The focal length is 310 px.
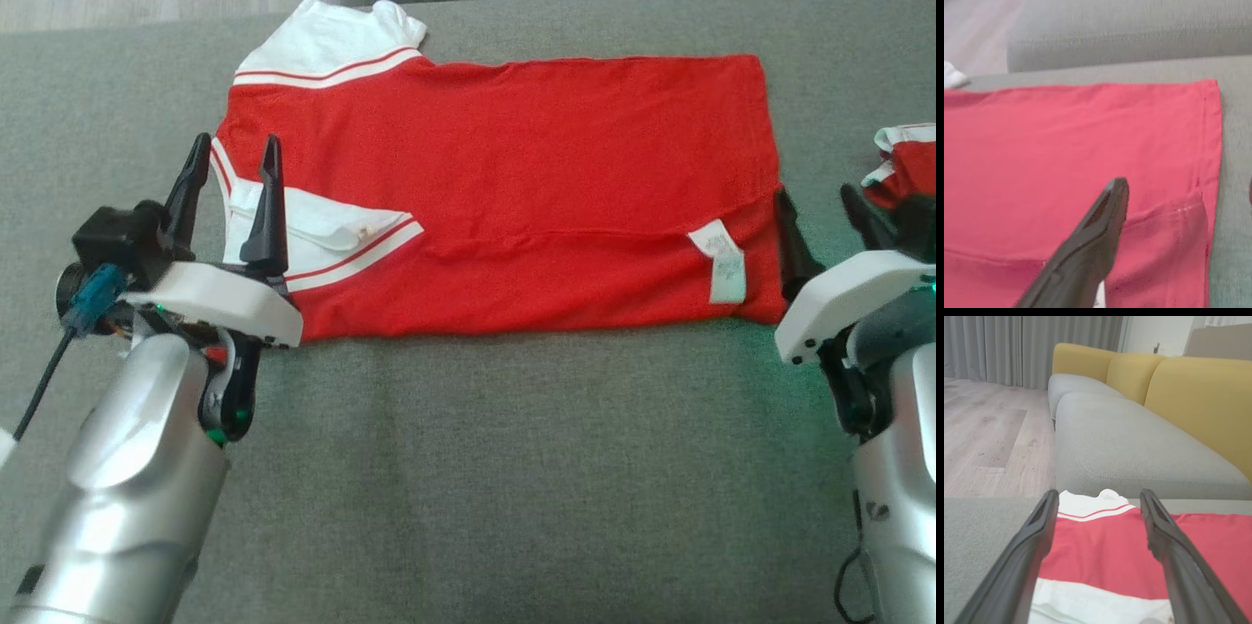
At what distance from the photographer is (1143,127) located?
23.1 centimetres

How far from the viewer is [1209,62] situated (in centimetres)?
29.9

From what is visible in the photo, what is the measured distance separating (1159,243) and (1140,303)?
30 millimetres

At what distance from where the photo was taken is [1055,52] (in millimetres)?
485

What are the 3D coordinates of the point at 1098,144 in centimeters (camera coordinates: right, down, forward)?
(0.1, -0.7, 22.9)

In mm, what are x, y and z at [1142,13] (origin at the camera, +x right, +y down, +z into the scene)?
(63, -202, 444)

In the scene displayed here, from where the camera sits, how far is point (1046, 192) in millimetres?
211

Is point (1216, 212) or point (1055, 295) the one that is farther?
point (1216, 212)

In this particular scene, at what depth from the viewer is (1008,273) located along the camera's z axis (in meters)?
0.172

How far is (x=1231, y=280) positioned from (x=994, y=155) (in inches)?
7.32

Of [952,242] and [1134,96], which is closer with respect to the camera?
[952,242]

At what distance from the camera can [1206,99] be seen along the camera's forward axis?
0.231 meters

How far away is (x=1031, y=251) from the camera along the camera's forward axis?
0.601 ft

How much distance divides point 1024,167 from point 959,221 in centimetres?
5.0

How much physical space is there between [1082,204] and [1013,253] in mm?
45

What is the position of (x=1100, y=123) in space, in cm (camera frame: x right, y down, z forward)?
(0.2, -2.4, 24.7)

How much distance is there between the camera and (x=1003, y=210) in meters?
0.210

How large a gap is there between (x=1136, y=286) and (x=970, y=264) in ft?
0.293

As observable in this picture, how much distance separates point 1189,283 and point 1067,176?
10.7 centimetres

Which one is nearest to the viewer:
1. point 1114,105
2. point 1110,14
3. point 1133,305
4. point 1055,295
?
point 1055,295

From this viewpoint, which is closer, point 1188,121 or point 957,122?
point 1188,121

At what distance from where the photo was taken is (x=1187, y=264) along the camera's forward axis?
14.9cm

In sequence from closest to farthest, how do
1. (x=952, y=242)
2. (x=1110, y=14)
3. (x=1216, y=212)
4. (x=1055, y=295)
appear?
1. (x=1055, y=295)
2. (x=1216, y=212)
3. (x=952, y=242)
4. (x=1110, y=14)
